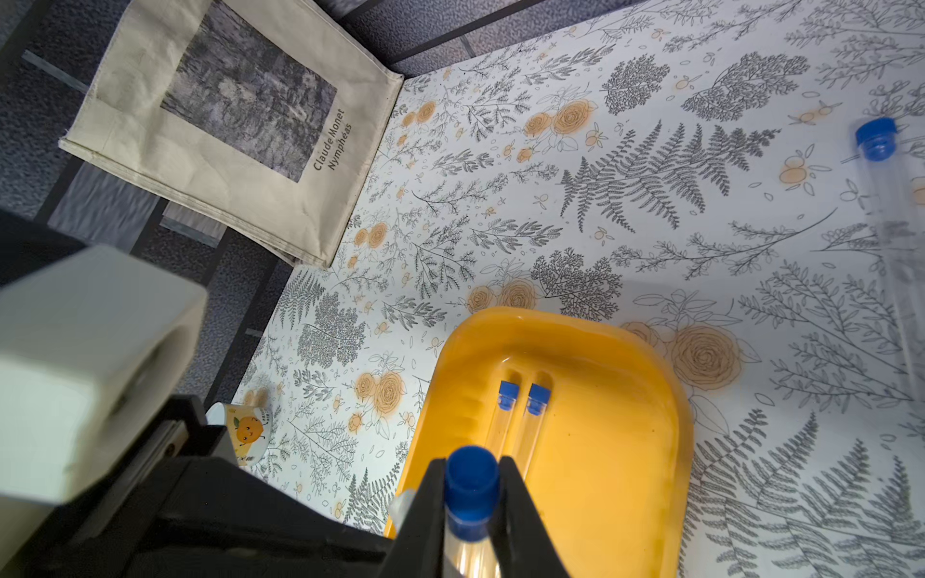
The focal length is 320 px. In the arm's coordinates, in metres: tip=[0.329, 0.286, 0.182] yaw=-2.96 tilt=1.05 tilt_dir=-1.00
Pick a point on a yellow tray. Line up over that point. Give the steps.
Yellow tray: at (608, 474)
Going straight down, the gripper lands at: (604, 473)
Offset right in the image ≈ 0.002 m
Offset up in the image ≈ 0.000 m
Image right, in the arm's axes = (cos(yaw), sin(yaw)) = (cos(-2.96), sin(-2.96)) = (-0.984, -0.181)
Image up, in the arm's axes = (-sin(yaw), cos(yaw)) = (0.181, -0.984)
Move = offset right · image right + offset up · image up = 0.002 · (-0.984, -0.181) + 0.000 · (0.181, -0.984) = (-0.002, 0.000) m
New position = tip + move = (0.329, 0.286) + (-0.002, 0.000) = (0.327, 0.286) m
Distance to move = √((-0.002)² + 0.000²) = 0.002 m
Lined up before moving (within 0.02 m)? 0.002 < 0.02, so yes
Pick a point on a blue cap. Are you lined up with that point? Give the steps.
Blue cap: at (473, 478)
Going straight down, the gripper lands at: (604, 473)
Offset right in the image ≈ 0.007 m (measured in the arm's xy plane; from this camera angle, the point appears left of the landing spot)
Offset up in the image ≈ 0.000 m
Image right, in the arm's axes = (cos(yaw), sin(yaw)) = (cos(-2.96), sin(-2.96)) = (-0.984, -0.181)
Image up, in the arm's axes = (-sin(yaw), cos(yaw)) = (0.181, -0.984)
Move = offset right · image right + offset up · image up = 0.007 · (-0.984, -0.181) + 0.000 · (0.181, -0.984) = (-0.007, -0.001) m
New position = tip + move = (0.329, 0.286) + (-0.007, -0.001) = (0.322, 0.285) m
Distance to move = √((-0.007)² + (-0.001)²) = 0.007 m
Lined up (within 0.02 m)? 0.007 < 0.02, so yes
